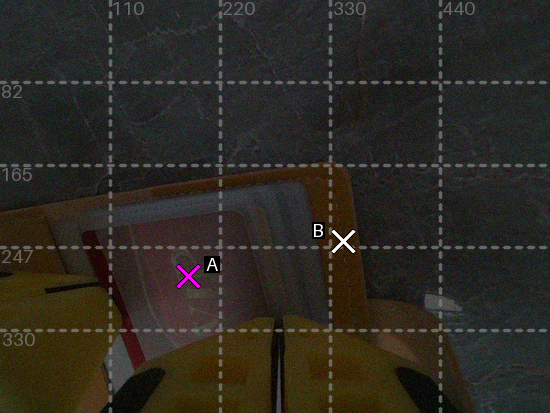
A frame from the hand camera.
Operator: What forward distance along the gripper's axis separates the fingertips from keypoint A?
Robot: 0.9 cm
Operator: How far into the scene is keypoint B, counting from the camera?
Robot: 8.6 cm
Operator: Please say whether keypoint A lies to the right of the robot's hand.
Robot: No
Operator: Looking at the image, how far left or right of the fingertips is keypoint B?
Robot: Right by 1.6 cm
